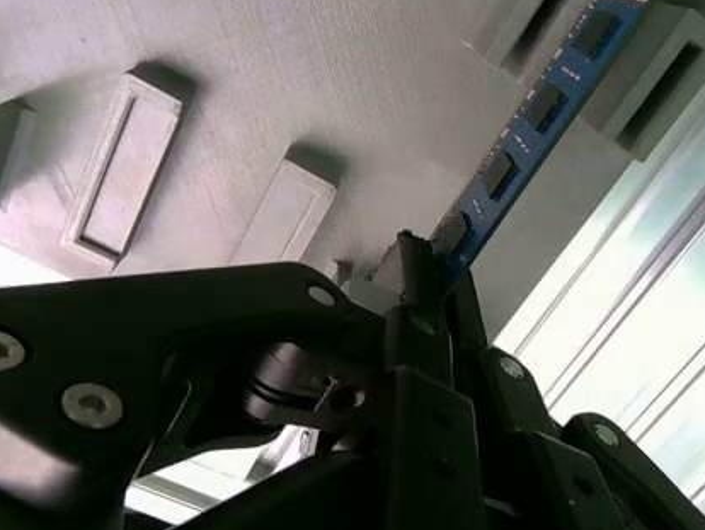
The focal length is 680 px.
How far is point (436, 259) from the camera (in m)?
0.154
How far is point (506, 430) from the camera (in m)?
0.107
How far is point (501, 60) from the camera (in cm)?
17.5
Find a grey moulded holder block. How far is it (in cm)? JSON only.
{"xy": [123, 172], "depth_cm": 19.0}
